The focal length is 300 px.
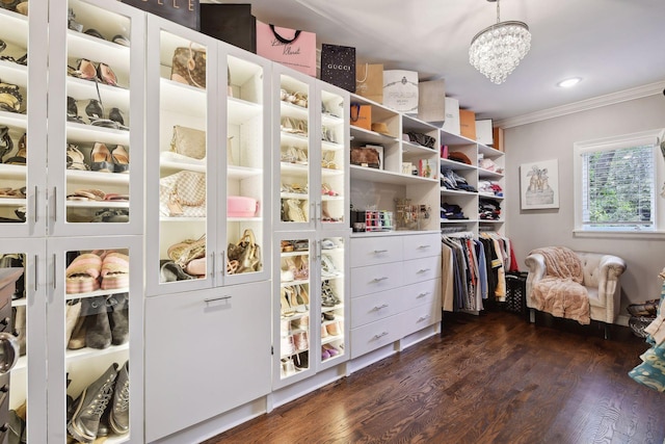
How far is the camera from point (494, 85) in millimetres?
3145

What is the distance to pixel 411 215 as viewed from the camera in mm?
3207

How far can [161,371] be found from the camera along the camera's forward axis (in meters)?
1.46

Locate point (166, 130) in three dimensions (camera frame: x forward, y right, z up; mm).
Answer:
(1674, -938, 517)

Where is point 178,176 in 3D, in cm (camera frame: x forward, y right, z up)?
(161, -84, 25)

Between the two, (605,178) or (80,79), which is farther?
(605,178)

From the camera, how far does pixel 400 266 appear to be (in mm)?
2668

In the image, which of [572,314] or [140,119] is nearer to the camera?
[140,119]

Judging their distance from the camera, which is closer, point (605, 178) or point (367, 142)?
point (367, 142)

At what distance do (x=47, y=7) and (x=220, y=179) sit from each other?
95 centimetres

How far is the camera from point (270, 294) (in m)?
1.85

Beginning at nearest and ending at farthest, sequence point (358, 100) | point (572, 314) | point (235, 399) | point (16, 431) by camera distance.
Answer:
point (16, 431) → point (235, 399) → point (358, 100) → point (572, 314)

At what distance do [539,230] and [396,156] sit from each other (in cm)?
261

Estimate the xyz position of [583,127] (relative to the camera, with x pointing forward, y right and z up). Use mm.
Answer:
(3641, 3089, 1164)

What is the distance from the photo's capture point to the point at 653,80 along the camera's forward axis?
3039mm

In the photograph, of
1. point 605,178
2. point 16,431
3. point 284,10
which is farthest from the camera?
point 605,178

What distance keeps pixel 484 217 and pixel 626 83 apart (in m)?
1.96

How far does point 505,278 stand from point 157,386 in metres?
3.76

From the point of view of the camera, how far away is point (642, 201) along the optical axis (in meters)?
3.26

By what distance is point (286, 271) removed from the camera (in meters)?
2.00

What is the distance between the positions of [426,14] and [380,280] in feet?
6.60

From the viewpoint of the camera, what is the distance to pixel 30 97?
3.90 ft

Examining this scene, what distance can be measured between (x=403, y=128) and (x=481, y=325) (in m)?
2.39
